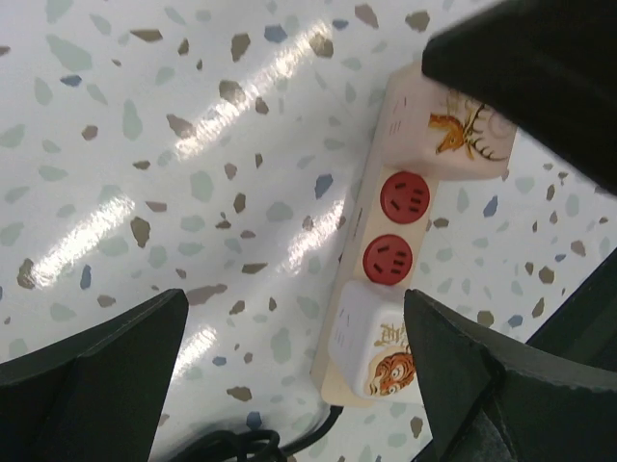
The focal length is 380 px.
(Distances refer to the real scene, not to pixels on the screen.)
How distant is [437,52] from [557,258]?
11.32 inches

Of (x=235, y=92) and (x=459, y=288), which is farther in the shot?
(x=459, y=288)

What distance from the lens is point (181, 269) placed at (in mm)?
258

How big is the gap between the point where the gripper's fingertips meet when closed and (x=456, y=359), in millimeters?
70

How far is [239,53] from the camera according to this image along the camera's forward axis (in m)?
0.248

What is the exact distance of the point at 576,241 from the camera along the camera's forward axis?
13.31 inches

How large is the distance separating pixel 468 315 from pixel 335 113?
20.2 cm

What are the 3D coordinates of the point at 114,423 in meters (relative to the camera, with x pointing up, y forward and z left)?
(-0.048, 0.094, 0.051)

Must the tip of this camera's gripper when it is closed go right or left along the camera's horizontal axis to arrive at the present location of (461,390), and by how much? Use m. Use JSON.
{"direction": "right", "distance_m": 0.044}

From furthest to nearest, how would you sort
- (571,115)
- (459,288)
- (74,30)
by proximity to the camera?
(459,288) → (74,30) → (571,115)

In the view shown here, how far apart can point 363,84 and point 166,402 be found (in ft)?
0.888

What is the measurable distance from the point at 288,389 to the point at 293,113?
20.7 centimetres

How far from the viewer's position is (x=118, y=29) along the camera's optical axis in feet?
0.753

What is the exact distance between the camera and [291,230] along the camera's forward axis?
0.896 feet

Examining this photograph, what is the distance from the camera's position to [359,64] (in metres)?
0.269

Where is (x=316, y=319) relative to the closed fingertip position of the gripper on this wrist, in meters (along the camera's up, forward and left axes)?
(-0.041, 0.139, -0.010)

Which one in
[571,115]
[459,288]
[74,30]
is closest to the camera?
[571,115]

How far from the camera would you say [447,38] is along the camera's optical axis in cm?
12.2

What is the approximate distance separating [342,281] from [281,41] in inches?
6.75

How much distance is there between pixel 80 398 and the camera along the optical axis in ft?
0.264

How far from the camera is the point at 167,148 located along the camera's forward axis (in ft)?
0.806

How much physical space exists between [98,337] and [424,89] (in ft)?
0.594

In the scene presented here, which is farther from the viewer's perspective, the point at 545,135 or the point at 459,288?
the point at 459,288

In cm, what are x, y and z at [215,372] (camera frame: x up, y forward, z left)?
(-10.2, 27.4, 7.3)

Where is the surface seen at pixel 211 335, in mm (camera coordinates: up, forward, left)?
(-73, 269, 74)

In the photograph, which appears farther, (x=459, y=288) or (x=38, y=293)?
(x=459, y=288)

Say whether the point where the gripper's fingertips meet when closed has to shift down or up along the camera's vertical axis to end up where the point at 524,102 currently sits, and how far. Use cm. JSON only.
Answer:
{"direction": "up", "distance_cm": 6.6}
